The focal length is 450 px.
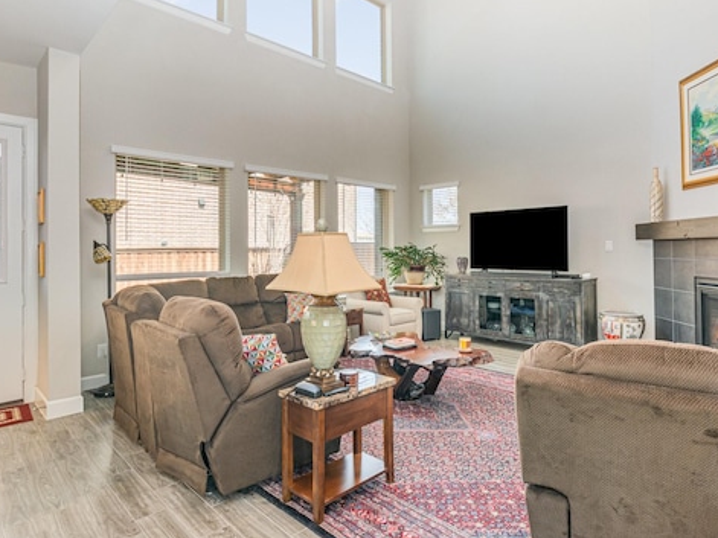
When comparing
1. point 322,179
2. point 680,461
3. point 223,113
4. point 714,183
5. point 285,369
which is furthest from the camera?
point 322,179

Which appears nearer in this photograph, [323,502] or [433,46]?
[323,502]

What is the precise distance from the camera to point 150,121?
15.0 feet

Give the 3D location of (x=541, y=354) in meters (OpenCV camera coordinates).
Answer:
(0.59, 0.27, 1.39)

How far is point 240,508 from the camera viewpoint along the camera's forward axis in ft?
7.30

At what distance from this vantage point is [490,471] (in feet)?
8.09

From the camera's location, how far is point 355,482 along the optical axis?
2.25 m

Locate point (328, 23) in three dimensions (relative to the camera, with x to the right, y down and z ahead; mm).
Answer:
(-396, -3340, 6046)

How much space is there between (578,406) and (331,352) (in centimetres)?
121

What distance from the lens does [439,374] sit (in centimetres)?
361

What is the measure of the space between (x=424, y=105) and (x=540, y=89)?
1.92 m

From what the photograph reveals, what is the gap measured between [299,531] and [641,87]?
526cm

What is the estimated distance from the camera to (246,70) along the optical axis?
5.26 m

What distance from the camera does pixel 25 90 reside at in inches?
148

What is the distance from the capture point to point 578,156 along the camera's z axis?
516cm

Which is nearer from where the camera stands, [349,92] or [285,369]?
[285,369]

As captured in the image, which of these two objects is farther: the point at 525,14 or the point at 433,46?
the point at 433,46

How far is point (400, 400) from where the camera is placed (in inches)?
145

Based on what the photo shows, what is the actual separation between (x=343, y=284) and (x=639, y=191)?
4.13m

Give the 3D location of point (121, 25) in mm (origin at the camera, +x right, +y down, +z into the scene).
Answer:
(-2234, -2316, 4380)

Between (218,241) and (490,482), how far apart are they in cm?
386

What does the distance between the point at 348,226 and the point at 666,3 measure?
4365mm

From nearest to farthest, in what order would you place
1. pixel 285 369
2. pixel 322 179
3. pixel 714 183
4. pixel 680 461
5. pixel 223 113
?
pixel 680 461
pixel 285 369
pixel 714 183
pixel 223 113
pixel 322 179
